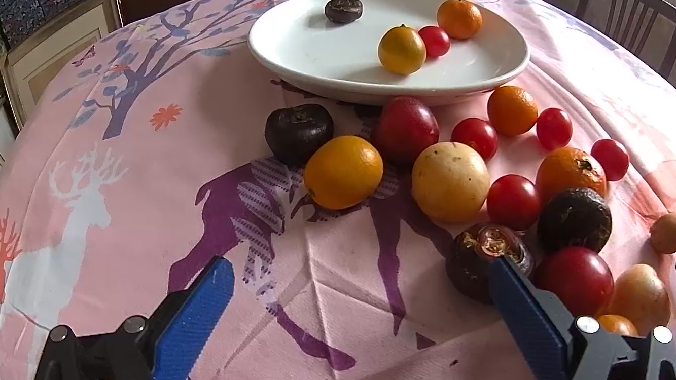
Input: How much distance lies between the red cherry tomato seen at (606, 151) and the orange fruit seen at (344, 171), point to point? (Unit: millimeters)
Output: It's about 174 millimeters.
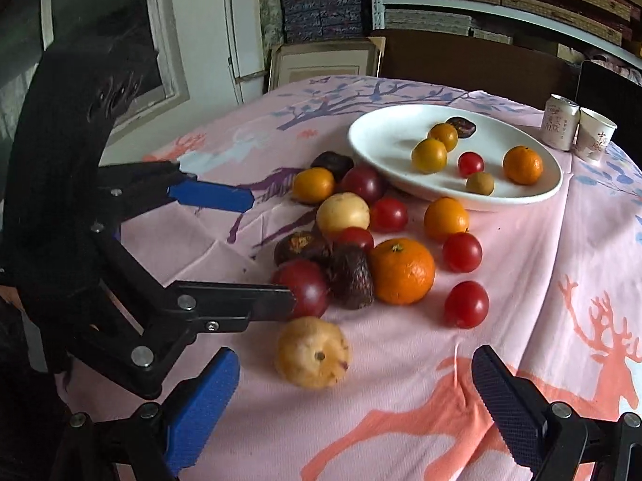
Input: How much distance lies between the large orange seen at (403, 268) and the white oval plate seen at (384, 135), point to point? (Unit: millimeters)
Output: It's about 249 millimeters.
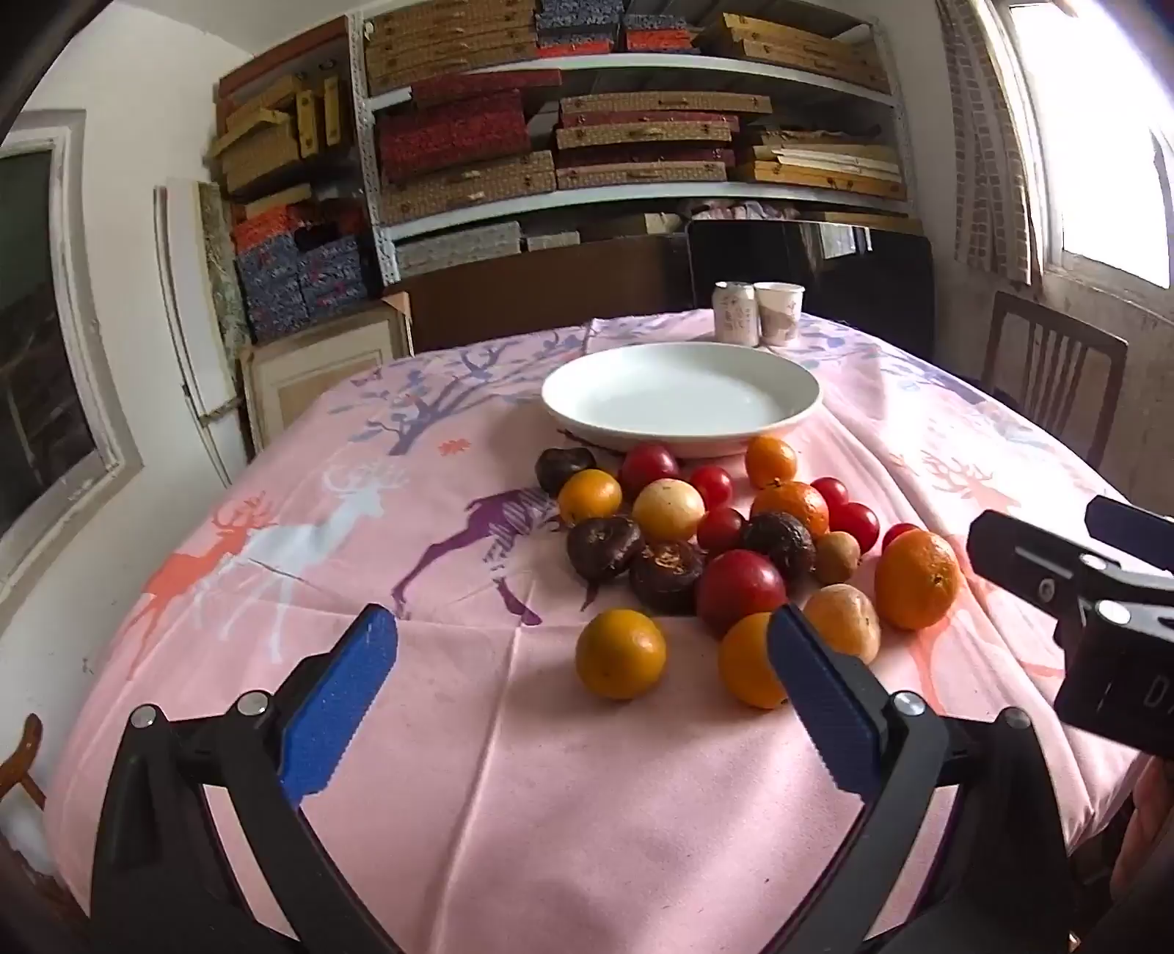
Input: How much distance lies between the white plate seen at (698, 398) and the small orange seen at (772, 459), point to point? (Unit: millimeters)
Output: It's about 162 millimeters.
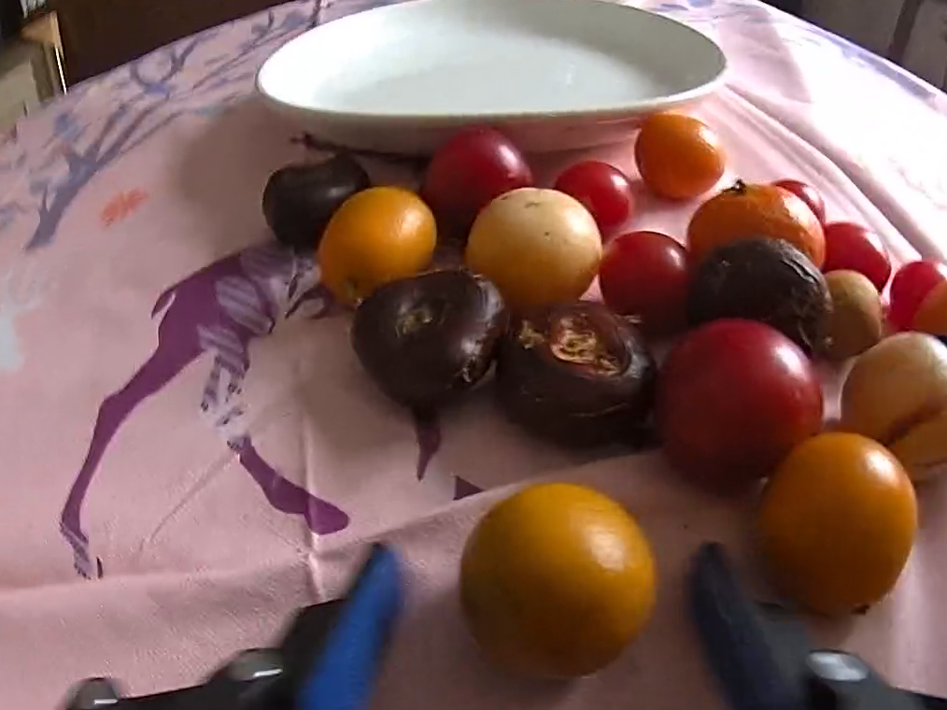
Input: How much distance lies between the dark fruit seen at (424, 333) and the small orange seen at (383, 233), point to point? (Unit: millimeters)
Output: It's about 42 millimeters.
